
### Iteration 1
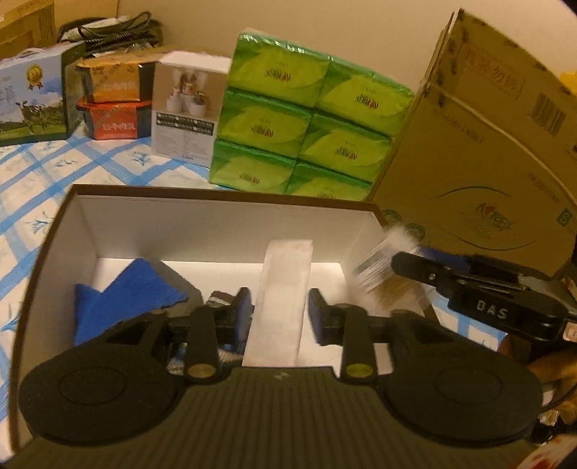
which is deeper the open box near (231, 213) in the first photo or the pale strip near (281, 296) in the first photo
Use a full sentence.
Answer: Measured from the camera, the farther of the open box near (231, 213) in the first photo and the pale strip near (281, 296) in the first photo is the open box.

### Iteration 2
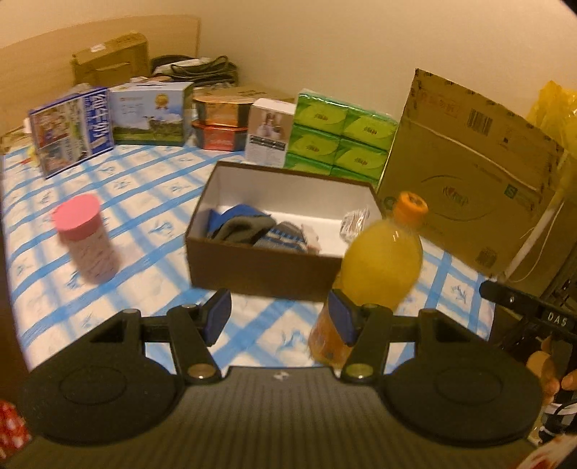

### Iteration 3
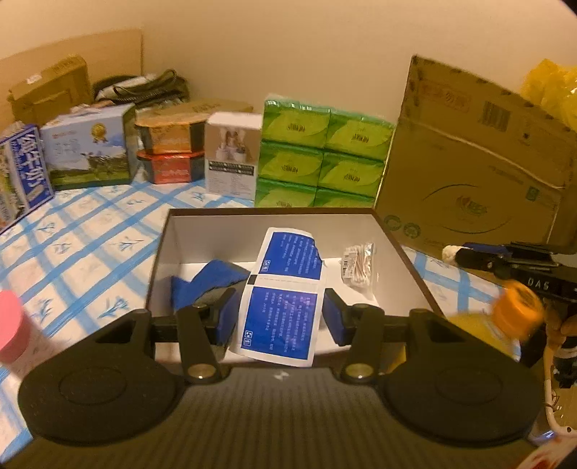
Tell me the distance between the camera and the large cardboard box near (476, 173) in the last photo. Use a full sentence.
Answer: The camera sees the large cardboard box near (476, 173) in the last photo at a depth of 40.3 centimeters.
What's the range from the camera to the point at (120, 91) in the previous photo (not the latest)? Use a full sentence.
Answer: The distance from the camera to the point at (120, 91) in the previous photo (not the latest) is 68.3 centimeters.

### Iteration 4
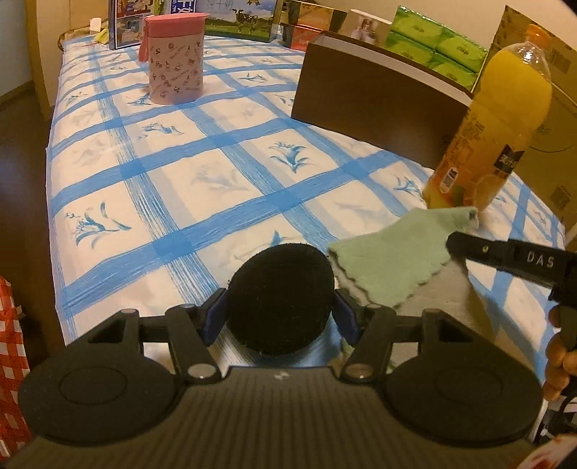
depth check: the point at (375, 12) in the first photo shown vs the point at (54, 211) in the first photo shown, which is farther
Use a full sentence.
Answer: When the point at (375, 12) in the first photo shown and the point at (54, 211) in the first photo shown are compared by camera distance, the farther is the point at (375, 12) in the first photo shown.
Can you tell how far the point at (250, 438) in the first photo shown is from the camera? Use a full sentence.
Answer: The camera sees the point at (250, 438) in the first photo shown at a depth of 3.9 centimeters.
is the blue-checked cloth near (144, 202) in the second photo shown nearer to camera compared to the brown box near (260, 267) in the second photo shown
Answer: no
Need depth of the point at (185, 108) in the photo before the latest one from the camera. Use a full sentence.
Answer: From the lens, the point at (185, 108) in the photo before the latest one is about 104.6 centimeters away.
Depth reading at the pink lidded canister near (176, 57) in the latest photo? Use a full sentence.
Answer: The distance from the camera to the pink lidded canister near (176, 57) in the latest photo is 29.7 centimeters.
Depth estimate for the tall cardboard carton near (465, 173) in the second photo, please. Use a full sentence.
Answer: The estimated depth of the tall cardboard carton near (465, 173) in the second photo from the camera is 50.0 centimeters.
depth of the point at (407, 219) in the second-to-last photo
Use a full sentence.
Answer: The point at (407, 219) in the second-to-last photo is at a depth of 53.7 centimeters.
